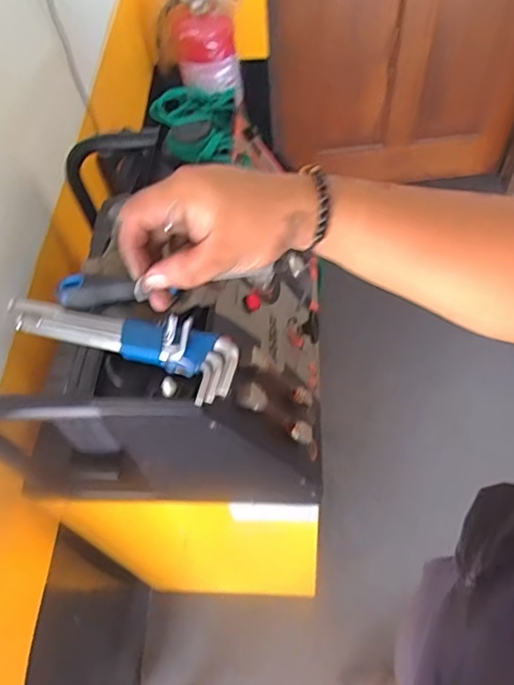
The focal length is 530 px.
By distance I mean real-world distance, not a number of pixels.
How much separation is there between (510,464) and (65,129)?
4.189 ft

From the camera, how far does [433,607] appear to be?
528 mm

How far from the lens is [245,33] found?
139.6cm

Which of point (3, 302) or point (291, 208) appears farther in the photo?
point (3, 302)

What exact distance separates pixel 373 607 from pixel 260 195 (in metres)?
1.135

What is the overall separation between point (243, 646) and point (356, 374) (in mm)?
658

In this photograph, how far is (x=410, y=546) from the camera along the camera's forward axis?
1258mm

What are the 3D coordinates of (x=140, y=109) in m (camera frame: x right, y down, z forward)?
(-0.313, -0.629, 1.423)

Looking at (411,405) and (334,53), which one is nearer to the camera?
(411,405)

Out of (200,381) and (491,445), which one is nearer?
(200,381)

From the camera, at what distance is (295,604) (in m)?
1.171

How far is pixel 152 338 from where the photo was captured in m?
0.441

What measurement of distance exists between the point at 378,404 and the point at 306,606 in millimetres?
499

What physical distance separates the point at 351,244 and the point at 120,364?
0.755 feet

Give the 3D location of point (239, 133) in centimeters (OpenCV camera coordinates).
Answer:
(-2.2, -26.3, 66.6)

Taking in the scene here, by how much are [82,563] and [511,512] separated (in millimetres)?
914

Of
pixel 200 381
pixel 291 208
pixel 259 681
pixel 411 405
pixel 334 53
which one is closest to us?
pixel 291 208

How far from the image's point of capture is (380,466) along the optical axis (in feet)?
4.308

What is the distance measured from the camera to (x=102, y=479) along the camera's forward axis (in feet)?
2.077

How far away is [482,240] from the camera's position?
0.354 metres

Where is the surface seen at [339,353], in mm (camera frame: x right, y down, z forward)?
(205, 27, 1312)

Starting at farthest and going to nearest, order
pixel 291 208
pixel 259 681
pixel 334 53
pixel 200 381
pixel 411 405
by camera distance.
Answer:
1. pixel 334 53
2. pixel 411 405
3. pixel 259 681
4. pixel 200 381
5. pixel 291 208

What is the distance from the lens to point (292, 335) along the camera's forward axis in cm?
63.1
